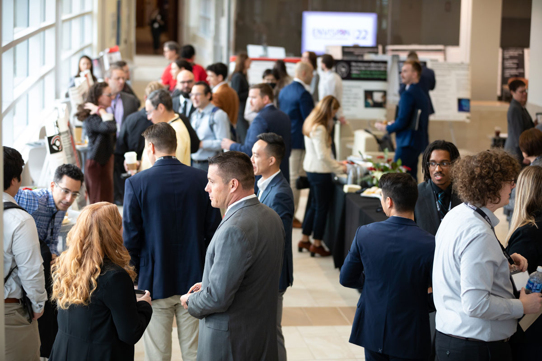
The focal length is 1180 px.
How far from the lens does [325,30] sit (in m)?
30.2

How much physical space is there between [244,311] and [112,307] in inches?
21.8

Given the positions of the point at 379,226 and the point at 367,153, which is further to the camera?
the point at 367,153

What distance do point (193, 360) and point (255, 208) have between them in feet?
7.12

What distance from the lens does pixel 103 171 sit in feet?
38.4

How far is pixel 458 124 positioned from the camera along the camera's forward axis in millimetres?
23937

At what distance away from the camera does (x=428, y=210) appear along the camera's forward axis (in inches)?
262

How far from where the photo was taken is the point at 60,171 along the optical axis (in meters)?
6.81

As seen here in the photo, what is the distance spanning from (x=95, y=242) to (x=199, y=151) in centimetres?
644

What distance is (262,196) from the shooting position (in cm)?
675

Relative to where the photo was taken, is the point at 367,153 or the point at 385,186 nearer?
the point at 385,186

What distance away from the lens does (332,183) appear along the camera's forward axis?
12133 millimetres

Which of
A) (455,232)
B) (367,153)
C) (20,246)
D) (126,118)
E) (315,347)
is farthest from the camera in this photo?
(367,153)

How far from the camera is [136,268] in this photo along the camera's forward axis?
6.51m

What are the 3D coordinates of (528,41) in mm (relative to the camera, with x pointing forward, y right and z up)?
(29187, 6394, 3458)

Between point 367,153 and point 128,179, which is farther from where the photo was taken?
point 367,153

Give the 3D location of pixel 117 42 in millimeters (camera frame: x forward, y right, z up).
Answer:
(30312, -3963, 3556)

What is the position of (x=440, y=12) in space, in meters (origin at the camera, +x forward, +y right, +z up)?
(29.61, 4.26, 4.24)

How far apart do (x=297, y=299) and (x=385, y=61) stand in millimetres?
10315

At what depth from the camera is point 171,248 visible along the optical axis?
627cm

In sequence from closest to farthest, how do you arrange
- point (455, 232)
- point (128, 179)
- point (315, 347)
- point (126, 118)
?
point (455, 232)
point (128, 179)
point (315, 347)
point (126, 118)

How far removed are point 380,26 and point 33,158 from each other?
21038 millimetres

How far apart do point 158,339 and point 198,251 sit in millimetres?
563
